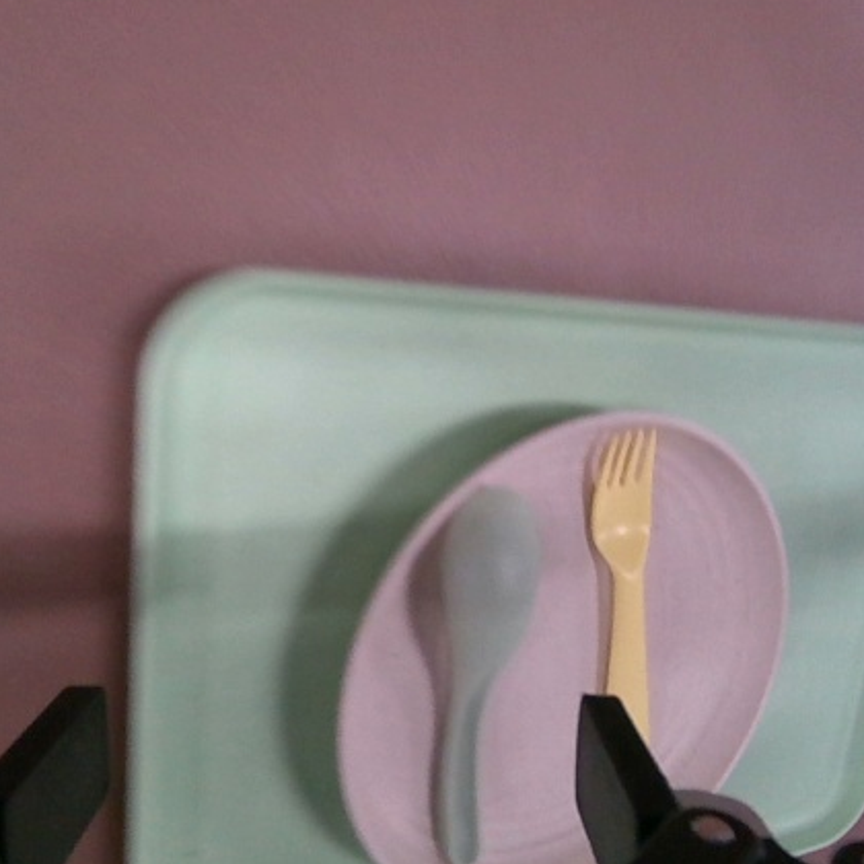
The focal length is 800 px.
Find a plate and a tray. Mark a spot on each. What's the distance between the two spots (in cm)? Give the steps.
Plate: pixel (718, 577), depth ≈ 33.2 cm
Tray: pixel (315, 408), depth ≈ 25.3 cm
Difference across the image ≈ 17.4 cm
Depth difference = 33.2 − 25.3 = 7.9 cm
Total distance = √(difference across the image² + depth difference²) = √(17.4² + 7.9²) = 19.1 cm
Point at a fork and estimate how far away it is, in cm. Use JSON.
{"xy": [622, 498], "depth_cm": 29.8}
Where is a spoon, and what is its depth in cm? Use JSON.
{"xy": [490, 542], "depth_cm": 27.8}
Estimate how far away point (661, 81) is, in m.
0.29
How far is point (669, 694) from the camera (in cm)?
33.4
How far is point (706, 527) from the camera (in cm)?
32.3
